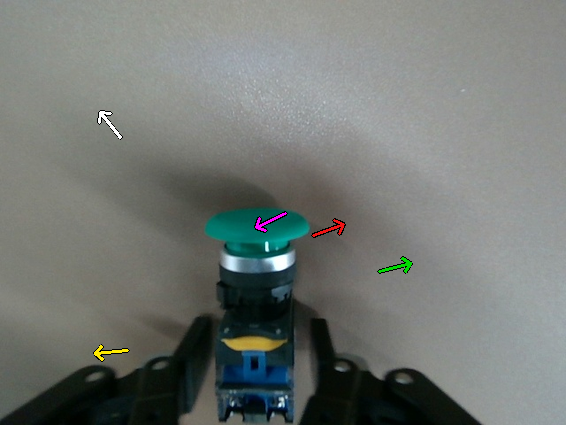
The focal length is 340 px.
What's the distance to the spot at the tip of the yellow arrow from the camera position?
16.2 cm

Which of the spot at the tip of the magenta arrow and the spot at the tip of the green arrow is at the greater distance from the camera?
the spot at the tip of the green arrow

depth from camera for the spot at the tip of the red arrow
14.8 cm

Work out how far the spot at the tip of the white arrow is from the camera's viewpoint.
14.2 cm

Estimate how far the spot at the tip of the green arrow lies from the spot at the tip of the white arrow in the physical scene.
14.7 cm

